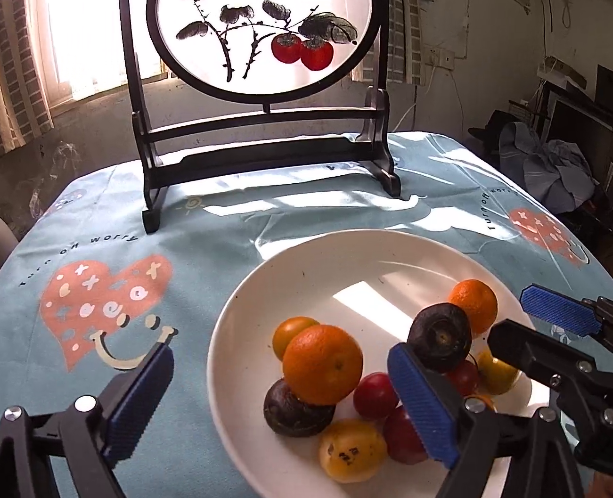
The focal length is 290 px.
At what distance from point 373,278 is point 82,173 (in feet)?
3.296

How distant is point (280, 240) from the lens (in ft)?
1.022

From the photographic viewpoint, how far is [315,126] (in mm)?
1009

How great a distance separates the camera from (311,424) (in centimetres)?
14.2

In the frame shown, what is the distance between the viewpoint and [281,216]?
337 mm

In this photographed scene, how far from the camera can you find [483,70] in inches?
37.65

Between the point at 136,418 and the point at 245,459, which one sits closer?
the point at 136,418

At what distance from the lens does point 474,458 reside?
0.047 meters

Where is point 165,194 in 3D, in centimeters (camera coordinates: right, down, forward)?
(-21.2, -8.6, 39.8)

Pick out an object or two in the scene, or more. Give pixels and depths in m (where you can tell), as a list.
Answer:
- white plate [260, 295]: 0.221 m
- small orange fruit [291, 335]
- dark purple fruit [297, 413]: 0.144 m
- big mandarin [323, 363]: 0.140 m

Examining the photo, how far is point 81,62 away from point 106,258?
899 millimetres

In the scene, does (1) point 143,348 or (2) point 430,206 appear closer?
(1) point 143,348

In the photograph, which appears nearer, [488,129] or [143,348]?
[143,348]

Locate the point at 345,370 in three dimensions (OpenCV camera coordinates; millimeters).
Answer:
(21, 63, 140)

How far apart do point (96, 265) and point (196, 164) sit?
19.4 centimetres

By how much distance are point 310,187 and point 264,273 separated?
201mm

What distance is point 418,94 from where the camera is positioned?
975 mm

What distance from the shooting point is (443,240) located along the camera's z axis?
0.321 metres
